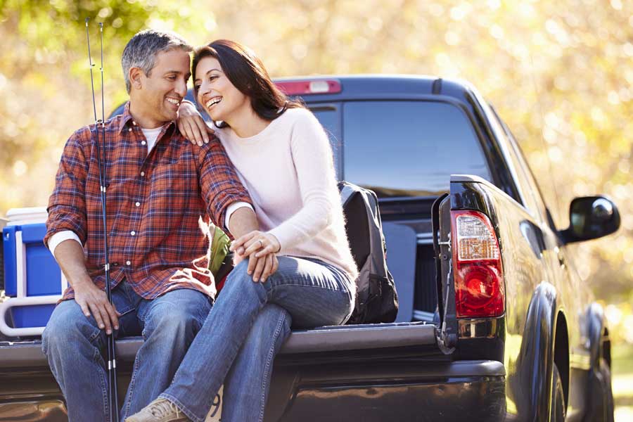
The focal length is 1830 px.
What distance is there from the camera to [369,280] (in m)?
7.21

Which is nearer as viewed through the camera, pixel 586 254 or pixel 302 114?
pixel 302 114

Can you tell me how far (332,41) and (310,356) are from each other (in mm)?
27449

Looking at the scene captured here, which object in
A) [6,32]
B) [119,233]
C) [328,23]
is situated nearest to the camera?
[119,233]

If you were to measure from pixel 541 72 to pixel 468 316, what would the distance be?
22507 mm

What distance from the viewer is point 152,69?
7241mm

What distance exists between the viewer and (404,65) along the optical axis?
3210 centimetres

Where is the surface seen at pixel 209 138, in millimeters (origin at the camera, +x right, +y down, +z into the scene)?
(-422, -283, 7186)

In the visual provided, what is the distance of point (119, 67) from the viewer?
571 inches

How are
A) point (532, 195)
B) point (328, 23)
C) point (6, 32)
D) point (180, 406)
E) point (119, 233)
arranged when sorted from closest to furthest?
point (180, 406), point (119, 233), point (532, 195), point (6, 32), point (328, 23)

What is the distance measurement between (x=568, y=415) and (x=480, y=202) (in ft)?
8.49

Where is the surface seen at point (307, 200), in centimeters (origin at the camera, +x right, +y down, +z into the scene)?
(-3, -4, 673)

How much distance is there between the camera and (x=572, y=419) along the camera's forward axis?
8873 millimetres

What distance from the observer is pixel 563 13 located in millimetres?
24244

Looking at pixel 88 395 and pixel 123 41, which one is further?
pixel 123 41

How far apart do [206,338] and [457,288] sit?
2.76 ft

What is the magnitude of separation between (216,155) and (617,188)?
22.6 metres

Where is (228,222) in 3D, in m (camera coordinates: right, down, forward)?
(-0.33, 0.04, 6.79)

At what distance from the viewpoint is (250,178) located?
7.10 m

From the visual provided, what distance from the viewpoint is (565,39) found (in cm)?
2348

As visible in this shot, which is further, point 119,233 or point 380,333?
point 119,233

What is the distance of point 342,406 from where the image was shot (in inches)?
238

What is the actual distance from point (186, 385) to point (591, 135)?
20.5 m
